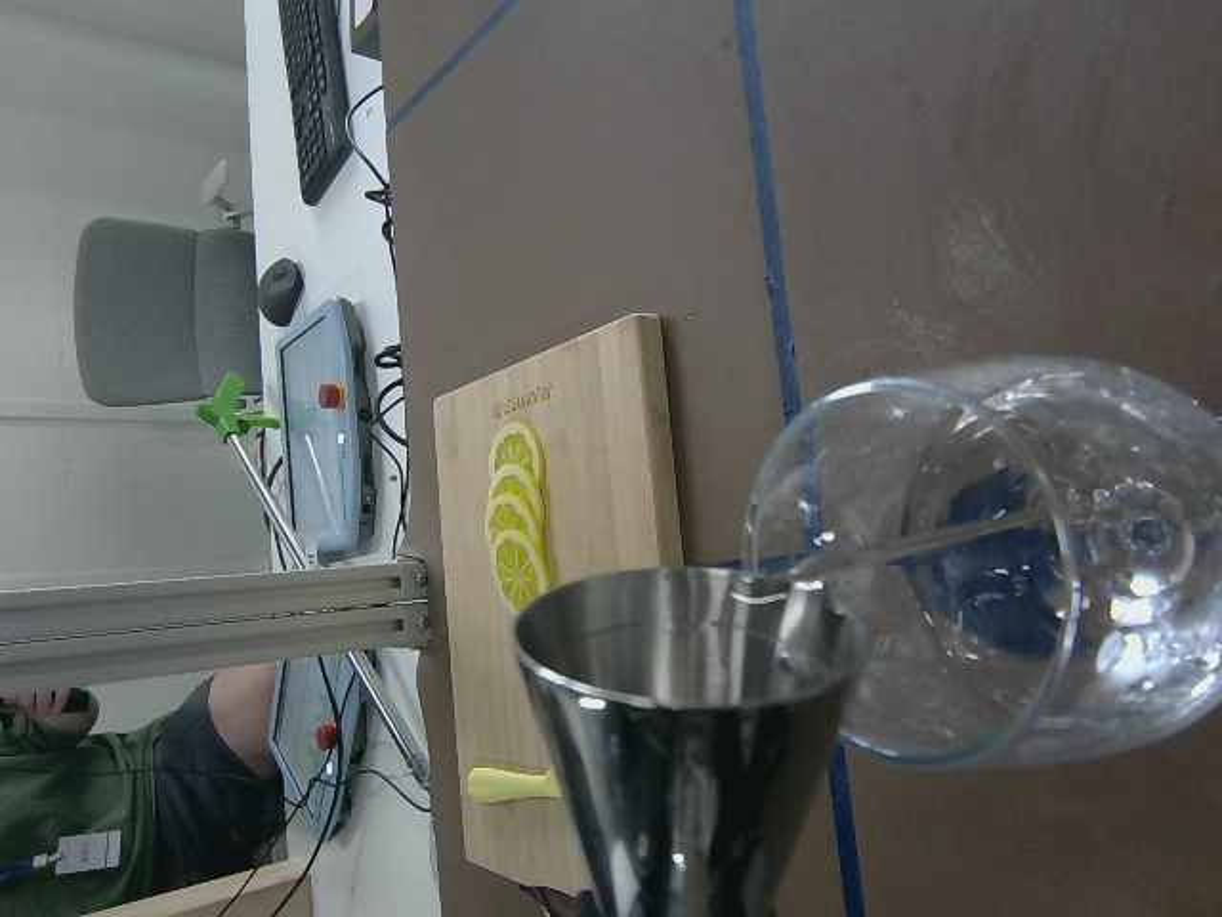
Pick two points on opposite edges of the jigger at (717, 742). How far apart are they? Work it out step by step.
Physical size ≈ 5.3 cm
Edge pixels: (548, 742), (833, 742)
Size in the image = 833 - 548 = 285 px
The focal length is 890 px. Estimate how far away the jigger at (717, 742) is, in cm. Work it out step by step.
Distance from the camera = focal length × physical size / size in the image = 890 × 5.3 / 285 = 16.6 cm
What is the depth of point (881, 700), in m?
0.156
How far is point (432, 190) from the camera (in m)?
0.700
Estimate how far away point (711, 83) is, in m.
0.457
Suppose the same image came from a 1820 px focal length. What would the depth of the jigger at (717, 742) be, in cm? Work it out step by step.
Distance from the camera = focal length × physical size / size in the image = 1820 × 5.3 / 285 = 33.8 cm
